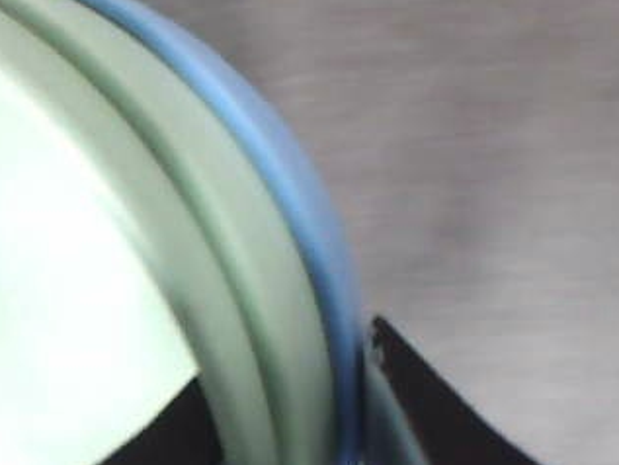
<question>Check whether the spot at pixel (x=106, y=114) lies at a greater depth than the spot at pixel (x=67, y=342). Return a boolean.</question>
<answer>False</answer>
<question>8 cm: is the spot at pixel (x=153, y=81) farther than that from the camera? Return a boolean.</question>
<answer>True</answer>
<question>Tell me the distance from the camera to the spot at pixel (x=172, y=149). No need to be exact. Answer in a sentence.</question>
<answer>Relative to the camera, the spot at pixel (x=172, y=149) sits at a depth of 10 cm.</answer>
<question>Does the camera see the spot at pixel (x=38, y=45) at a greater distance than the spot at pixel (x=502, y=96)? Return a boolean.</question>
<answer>False</answer>
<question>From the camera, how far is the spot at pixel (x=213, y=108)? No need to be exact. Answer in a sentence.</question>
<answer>The distance from the camera to the spot at pixel (x=213, y=108) is 12 cm.</answer>
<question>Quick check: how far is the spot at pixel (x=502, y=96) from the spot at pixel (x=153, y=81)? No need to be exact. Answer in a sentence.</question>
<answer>Measured point to point, the spot at pixel (x=502, y=96) and the spot at pixel (x=153, y=81) are 12 cm apart.</answer>
